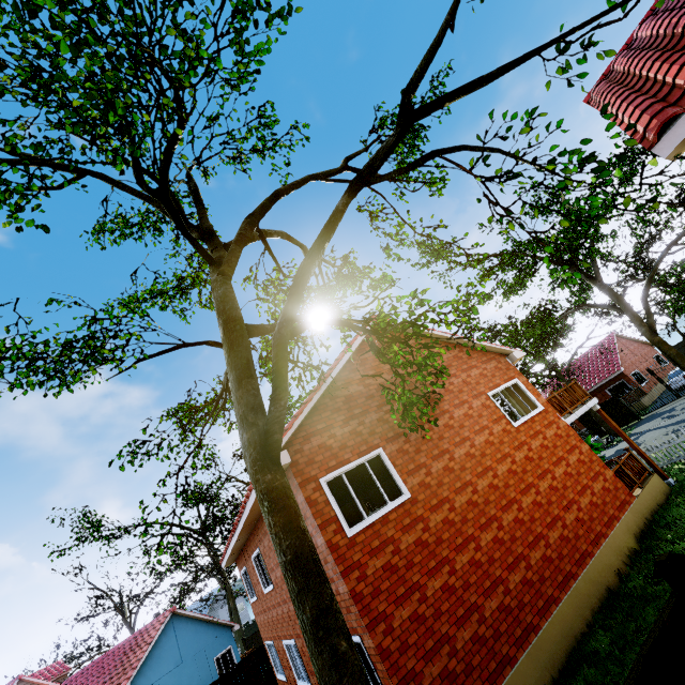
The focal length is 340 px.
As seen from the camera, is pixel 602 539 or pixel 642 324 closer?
pixel 602 539

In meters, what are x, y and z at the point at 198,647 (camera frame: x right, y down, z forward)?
(-10.13, 21.43, 24.11)

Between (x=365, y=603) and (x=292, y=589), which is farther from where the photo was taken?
(x=365, y=603)

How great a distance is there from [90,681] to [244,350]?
30.8 meters

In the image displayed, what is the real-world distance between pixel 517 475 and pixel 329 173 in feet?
35.5

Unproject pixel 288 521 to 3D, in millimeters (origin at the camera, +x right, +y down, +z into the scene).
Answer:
(-798, 2648, 5059)

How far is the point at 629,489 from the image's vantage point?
11.5 meters

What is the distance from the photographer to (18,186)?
6.30 metres

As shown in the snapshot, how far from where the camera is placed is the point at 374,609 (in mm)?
6914

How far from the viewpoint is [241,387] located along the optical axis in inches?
233

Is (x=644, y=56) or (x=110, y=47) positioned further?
(x=644, y=56)

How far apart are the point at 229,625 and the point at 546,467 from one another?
29.0m

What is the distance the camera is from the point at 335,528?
25.1ft

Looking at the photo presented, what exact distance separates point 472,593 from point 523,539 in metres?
2.26

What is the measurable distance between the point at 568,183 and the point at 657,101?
5.19ft

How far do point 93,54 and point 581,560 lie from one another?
14077mm

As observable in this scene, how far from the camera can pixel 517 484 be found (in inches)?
395

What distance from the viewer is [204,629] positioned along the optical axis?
2527 cm

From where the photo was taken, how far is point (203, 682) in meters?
23.0

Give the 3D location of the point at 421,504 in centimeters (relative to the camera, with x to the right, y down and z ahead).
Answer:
(199, 410, 866)

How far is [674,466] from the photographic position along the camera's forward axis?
560 inches

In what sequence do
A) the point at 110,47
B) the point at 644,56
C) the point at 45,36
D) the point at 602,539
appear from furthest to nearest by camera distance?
the point at 602,539 → the point at 644,56 → the point at 110,47 → the point at 45,36

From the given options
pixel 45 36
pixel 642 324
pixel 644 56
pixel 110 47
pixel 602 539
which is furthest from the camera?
pixel 642 324
